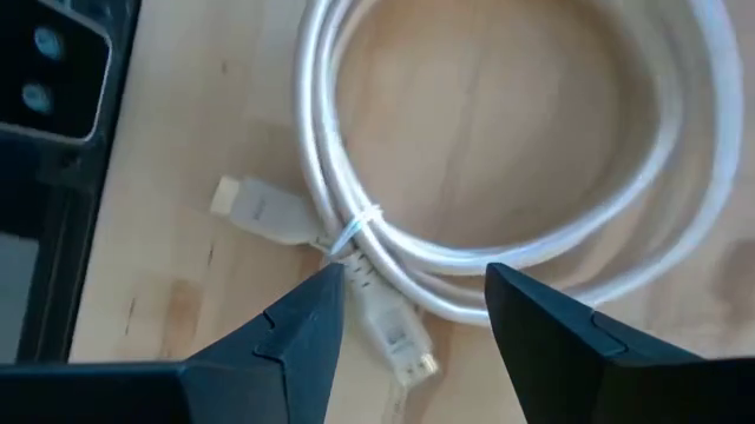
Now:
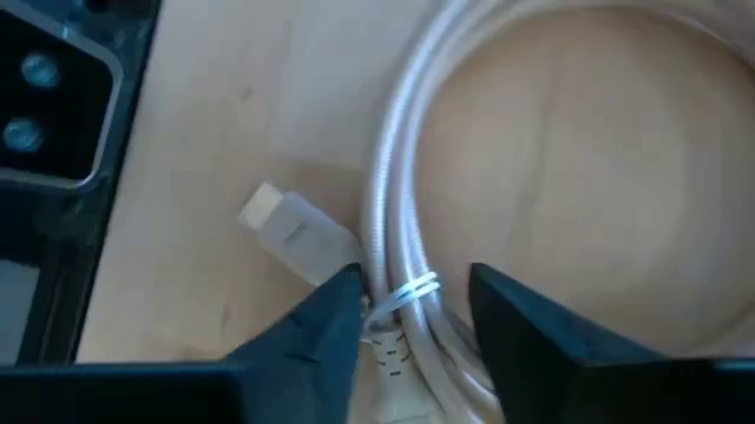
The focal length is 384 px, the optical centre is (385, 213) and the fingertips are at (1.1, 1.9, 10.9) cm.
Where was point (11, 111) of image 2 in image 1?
[25, 77]
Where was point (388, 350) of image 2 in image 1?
[355, 269]
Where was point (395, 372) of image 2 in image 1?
[365, 284]
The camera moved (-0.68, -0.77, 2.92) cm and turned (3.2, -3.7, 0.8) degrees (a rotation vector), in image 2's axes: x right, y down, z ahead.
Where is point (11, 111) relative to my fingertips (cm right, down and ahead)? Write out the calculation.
In image 1: (25, 77)
Lens distortion: small
With the camera's turn undone = (25, 77) rotated by (-3.2, 3.7, -0.8) degrees = (73, 112)
Disparity in x = 73 − 11 = 62 px
Pixels from centre = 73 − 385 = -312 px
Depth = (focal length × move right − pixels from centre × move ahead) / disparity = (384 × (-0.68) − (-312) × 2.92) / 62 = (-261.12 − (-911.04)) / 62 = 649.92 / 62 = 10.5 cm
Right of the camera ≈ -10.4 cm
Down from the camera ≈ -2.8 cm
Offset = (right, down, depth) − fingertips = (-10.4, -2.8, 10.5) − (1.1, 1.9, 10.9) = (-11.5, -4.7, -0.4) cm
Between the fingers? no
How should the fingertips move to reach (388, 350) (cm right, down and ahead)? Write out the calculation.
In image 1: (355, 269)
Lens distortion: small
With the camera's turn undone = (355, 269) rotated by (-3.2, 3.7, -0.8) degrees = (381, 291)
Disparity in y = 291 − 350 = -59 px
Pixels from centre = 291 − 213 = 78 px
Depth = (focal length × move down − pixels from centre × move ahead) / disparity = (384 × (-0.77) − 78 × 2.92) / (-59) = (-295.68 − 227.76) / (-59) = -523.44 / (-59) = 8.9 cm
Right of the camera = (x − centre x) × depth / focal length = (388 − 385) × 8.9 / 384 = 0.1 cm
Down from the camera = (y − centre y) × depth / focal length = (350 − 213) × 8.9 / 384 = 3.2 cm
Offset = (right, down, depth) − fingertips = (0.1, 3.2, 8.9) − (1.1, 1.9, 10.9) = (-1.0, 1.3, -2.0) cm
Between the fingers? yes
